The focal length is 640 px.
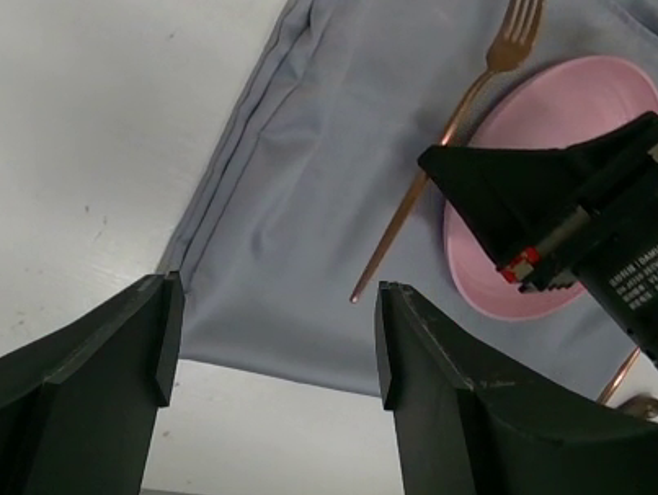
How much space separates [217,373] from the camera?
0.41 metres

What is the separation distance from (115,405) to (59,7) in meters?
0.23

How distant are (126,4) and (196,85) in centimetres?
5.3

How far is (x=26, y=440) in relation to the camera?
2.99 inches

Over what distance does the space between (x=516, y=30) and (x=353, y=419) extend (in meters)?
0.30

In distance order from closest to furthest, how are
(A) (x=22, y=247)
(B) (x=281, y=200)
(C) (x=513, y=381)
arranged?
(C) (x=513, y=381), (A) (x=22, y=247), (B) (x=281, y=200)

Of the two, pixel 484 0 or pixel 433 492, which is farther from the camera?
pixel 484 0

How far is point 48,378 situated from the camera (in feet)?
0.28

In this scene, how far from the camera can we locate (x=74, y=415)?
0.298 feet

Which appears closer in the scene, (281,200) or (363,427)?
(281,200)

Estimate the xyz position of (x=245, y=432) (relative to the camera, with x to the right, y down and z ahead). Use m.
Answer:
(-0.058, 0.128, 0.448)

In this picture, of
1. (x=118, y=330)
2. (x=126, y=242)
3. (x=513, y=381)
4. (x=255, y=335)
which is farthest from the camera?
(x=255, y=335)

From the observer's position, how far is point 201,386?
0.41m

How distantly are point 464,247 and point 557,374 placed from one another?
0.21 m

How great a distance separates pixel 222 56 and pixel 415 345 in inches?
9.91

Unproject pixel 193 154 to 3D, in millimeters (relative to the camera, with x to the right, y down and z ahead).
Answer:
(-73, -50, 340)

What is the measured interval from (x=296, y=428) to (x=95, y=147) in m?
0.26

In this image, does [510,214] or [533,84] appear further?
[533,84]

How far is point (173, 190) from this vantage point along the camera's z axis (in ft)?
1.13

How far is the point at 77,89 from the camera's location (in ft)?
0.97

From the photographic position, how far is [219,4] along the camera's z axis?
31.1 cm

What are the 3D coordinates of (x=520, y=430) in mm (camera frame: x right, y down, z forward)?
(18, 18, 63)

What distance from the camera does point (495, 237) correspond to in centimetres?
33.5
